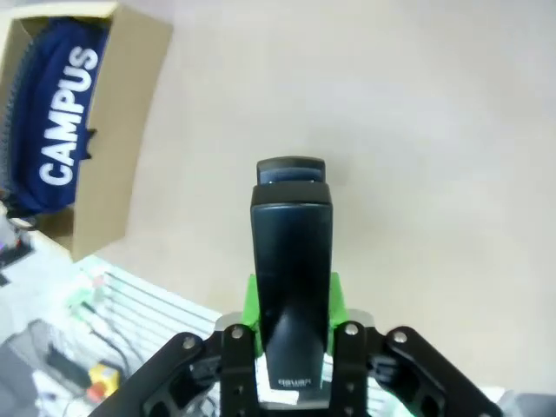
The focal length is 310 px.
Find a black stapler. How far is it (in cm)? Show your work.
Position in the image: (291, 226)
Edge pixels: (255, 273), (330, 273)
Size in pixels = 330 − 255 = 75 px
Real size ≈ 2.6 cm
Depth = focal length × real size ÷ size in pixels = 310 × 2.6 ÷ 75 = 10.7 cm
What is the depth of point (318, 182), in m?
0.11
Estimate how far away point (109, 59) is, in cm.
20.4
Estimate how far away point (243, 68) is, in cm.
26.4
